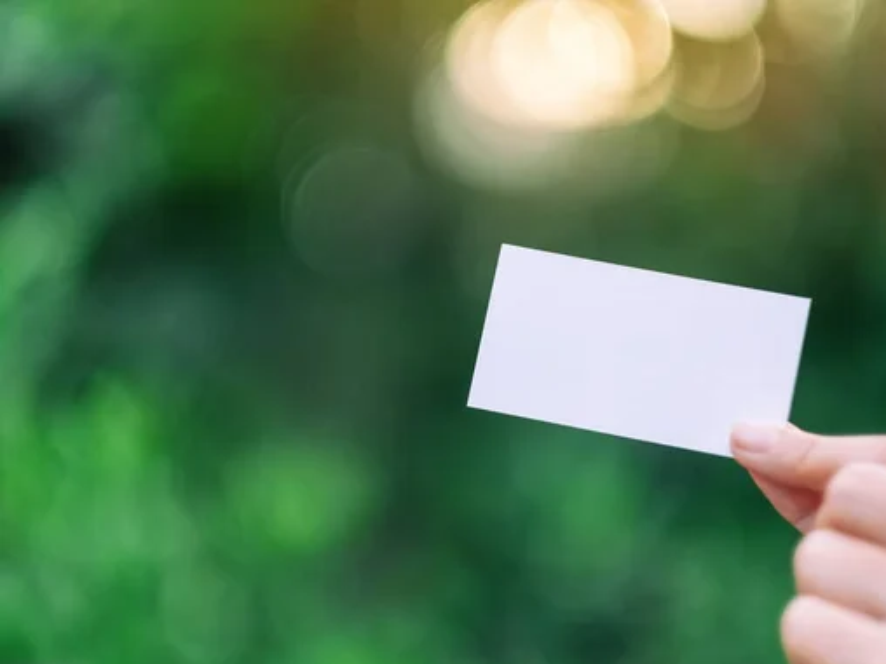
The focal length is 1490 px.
What does the white card at pixel (633, 349) measure lengthwise? Use millimeters.
Answer: 90
